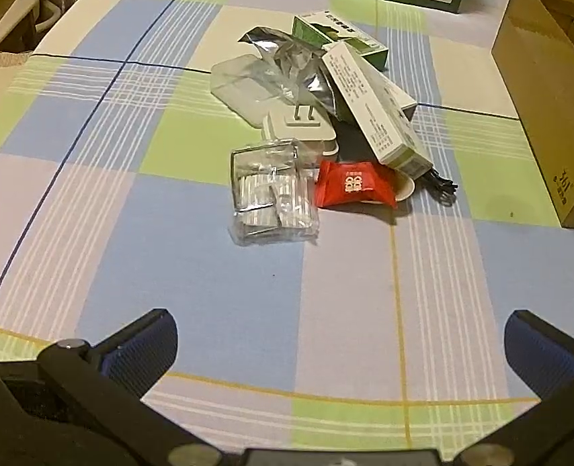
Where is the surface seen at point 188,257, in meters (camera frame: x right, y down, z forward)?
(-0.073, 0.018, 0.366)

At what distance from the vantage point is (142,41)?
0.558 m

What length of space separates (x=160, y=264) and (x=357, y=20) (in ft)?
1.548

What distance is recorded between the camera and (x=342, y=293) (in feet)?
1.172

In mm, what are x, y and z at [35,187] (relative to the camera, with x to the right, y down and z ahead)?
(-217, -35, 394)

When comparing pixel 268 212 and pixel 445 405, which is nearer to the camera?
pixel 445 405

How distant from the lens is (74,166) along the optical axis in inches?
16.37

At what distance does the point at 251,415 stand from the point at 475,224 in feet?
0.837

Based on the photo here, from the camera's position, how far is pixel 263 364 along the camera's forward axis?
0.314 m

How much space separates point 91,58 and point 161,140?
0.177 metres

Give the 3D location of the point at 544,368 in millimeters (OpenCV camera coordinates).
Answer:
(59, 33, 104)

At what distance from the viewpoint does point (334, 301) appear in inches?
13.85

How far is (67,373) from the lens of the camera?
86 millimetres

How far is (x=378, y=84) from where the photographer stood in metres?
0.428

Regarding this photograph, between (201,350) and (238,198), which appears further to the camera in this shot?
(238,198)

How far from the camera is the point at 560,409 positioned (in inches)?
2.66

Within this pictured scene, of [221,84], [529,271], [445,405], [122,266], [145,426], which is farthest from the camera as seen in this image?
[221,84]

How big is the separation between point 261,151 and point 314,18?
0.248m

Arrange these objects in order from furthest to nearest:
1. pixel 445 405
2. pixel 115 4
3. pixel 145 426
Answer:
pixel 115 4 > pixel 445 405 > pixel 145 426

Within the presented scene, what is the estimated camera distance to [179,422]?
283mm

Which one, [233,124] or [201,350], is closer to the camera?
[201,350]

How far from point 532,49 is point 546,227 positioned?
0.736 feet

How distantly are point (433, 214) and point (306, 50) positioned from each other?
0.200 metres
